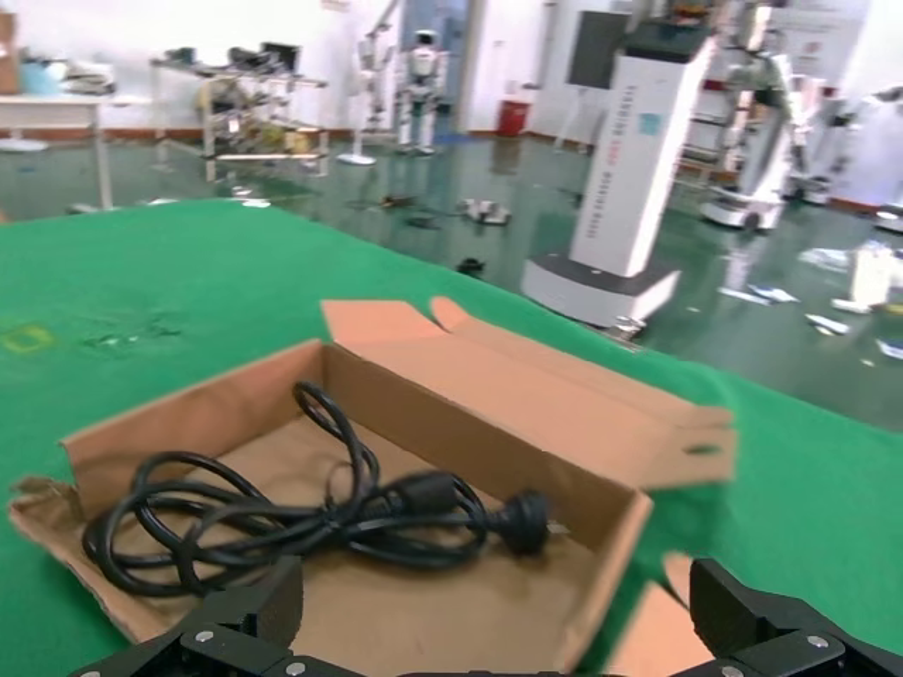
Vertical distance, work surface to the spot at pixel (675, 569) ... 0.7in
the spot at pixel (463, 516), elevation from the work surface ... 0.9in
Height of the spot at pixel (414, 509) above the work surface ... 1.0in
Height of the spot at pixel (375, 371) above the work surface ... 1.8in
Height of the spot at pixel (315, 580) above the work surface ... 0.0in
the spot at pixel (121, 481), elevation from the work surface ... 0.8in
